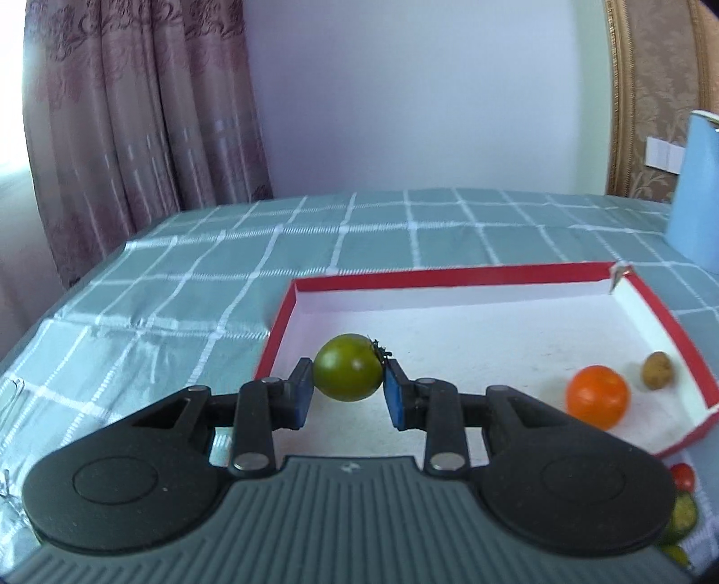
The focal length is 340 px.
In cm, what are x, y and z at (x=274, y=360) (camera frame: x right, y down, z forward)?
(-5.1, 5.0, 21.7)

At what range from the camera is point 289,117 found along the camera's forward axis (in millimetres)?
1103

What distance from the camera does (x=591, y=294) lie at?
0.262 m

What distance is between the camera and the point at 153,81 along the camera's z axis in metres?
0.690

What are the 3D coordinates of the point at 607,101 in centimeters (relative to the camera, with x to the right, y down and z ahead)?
(78.0, -55.5, 67.2)

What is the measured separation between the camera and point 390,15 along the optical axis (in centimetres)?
79.9

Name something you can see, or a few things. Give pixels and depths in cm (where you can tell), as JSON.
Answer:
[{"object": "green tomato", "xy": [348, 373], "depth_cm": 13.2}, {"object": "small brown fruit", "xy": [658, 370]}, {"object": "red tray", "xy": [449, 275], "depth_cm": 27.2}, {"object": "curtain", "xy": [135, 103], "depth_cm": 62.1}]

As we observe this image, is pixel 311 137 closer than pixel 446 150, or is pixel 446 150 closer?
pixel 446 150

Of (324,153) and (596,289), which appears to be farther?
(324,153)

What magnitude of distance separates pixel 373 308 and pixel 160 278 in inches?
11.05

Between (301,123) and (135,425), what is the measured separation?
3.975 ft

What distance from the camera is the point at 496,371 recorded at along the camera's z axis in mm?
212

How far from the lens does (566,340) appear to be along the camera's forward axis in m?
0.225

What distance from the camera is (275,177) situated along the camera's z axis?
1.257 m

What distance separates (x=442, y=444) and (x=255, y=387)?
0.186ft

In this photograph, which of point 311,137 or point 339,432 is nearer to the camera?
point 339,432

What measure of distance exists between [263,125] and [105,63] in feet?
2.277

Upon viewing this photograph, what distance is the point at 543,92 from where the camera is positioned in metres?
0.767
